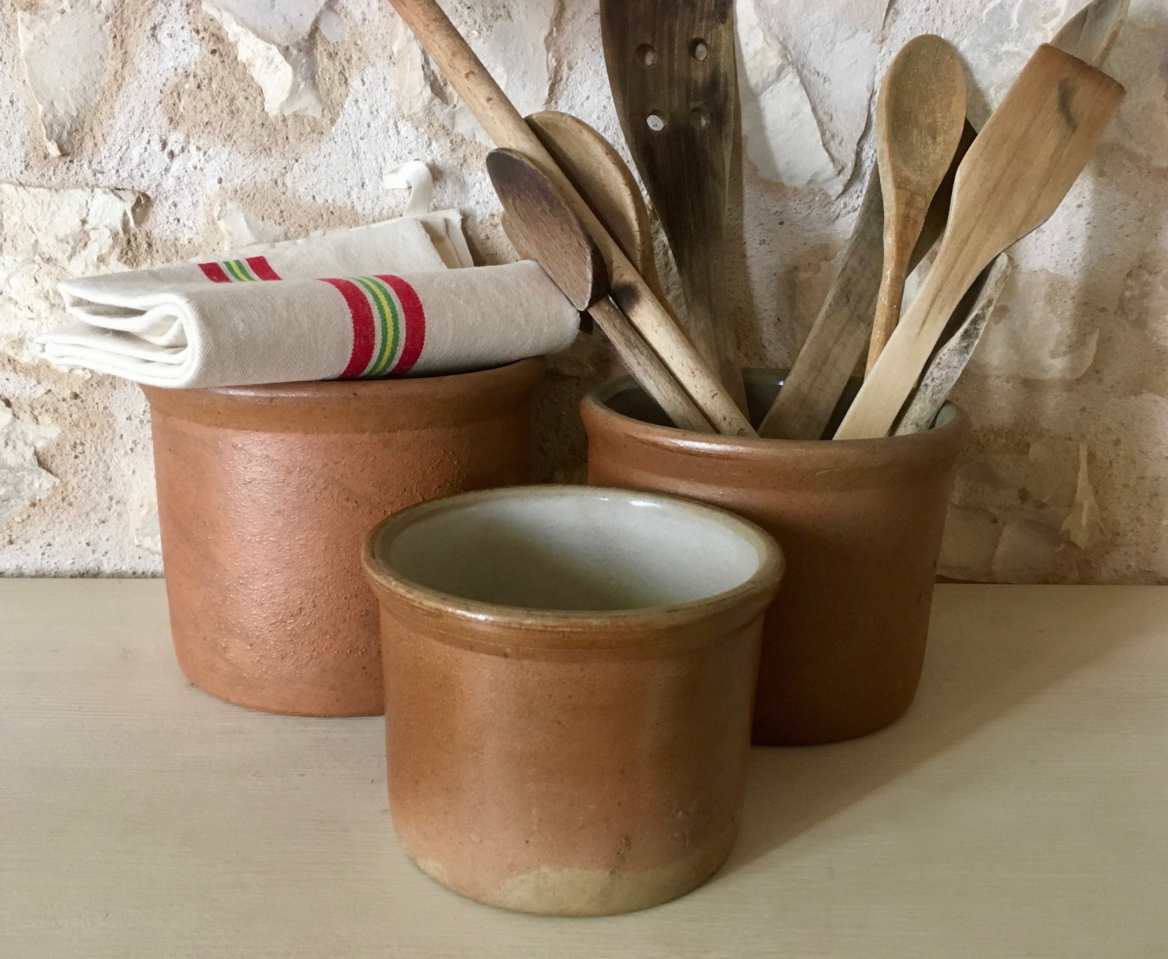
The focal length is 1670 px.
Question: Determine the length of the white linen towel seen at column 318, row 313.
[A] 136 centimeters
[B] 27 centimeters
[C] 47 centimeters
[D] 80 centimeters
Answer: [B]

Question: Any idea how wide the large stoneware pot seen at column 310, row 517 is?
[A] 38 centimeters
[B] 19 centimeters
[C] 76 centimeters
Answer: [B]

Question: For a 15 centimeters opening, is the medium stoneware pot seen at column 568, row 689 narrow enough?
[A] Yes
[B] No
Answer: [B]

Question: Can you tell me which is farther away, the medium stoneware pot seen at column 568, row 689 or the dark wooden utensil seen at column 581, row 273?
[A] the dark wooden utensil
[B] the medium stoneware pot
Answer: [A]

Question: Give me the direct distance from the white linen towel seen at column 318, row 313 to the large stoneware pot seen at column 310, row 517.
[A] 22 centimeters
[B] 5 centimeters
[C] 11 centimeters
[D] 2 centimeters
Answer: [C]

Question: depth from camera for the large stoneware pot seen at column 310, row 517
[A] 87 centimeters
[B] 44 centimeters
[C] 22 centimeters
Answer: [A]

